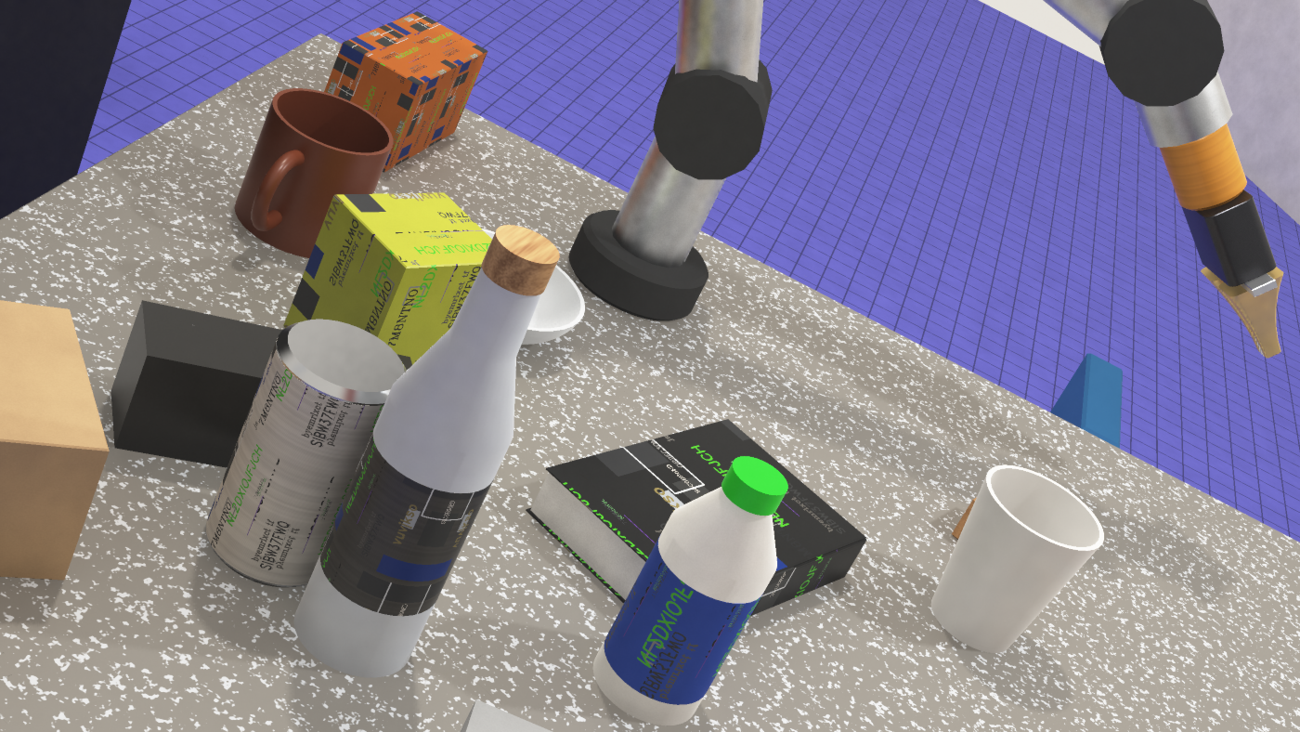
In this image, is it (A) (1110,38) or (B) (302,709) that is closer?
(B) (302,709)

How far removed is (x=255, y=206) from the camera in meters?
1.163

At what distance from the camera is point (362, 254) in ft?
3.550

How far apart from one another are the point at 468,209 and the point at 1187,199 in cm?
50.4

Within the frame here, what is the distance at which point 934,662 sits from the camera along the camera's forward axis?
1129 mm

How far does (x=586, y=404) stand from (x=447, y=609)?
0.866 ft

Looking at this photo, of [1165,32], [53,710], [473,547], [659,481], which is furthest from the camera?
[1165,32]

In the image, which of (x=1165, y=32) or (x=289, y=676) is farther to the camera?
(x=1165, y=32)

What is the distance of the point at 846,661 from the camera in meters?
1.090

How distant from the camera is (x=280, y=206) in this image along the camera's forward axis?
1200 mm

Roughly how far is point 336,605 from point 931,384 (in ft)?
2.242

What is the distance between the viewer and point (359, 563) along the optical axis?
0.876 metres

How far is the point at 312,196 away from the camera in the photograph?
3.920 ft

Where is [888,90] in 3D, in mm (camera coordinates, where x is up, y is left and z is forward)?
(622, -538, 4287)

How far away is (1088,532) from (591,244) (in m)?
0.405

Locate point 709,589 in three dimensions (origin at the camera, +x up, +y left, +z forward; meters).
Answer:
(-0.109, -0.029, 0.927)

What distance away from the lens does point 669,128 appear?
1283mm
